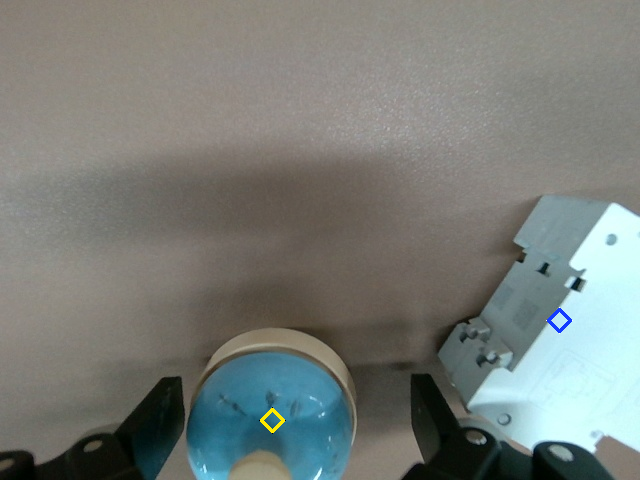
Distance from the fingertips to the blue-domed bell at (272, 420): 4.5 cm.
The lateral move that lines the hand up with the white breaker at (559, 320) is 7.9 cm right.
